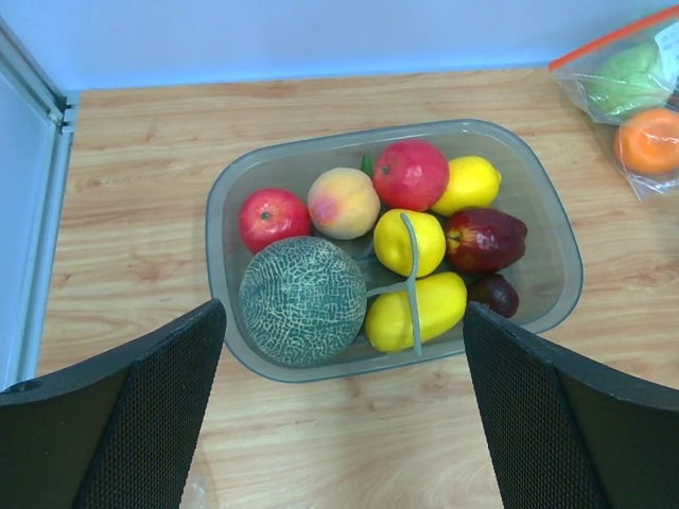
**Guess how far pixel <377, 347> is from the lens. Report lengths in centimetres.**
41.0

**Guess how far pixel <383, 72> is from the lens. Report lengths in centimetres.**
60.0

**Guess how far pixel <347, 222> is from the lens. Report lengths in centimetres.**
43.4

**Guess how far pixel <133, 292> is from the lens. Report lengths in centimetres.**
45.9

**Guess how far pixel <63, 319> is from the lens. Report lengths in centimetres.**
44.4

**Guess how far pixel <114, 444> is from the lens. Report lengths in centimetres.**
7.9

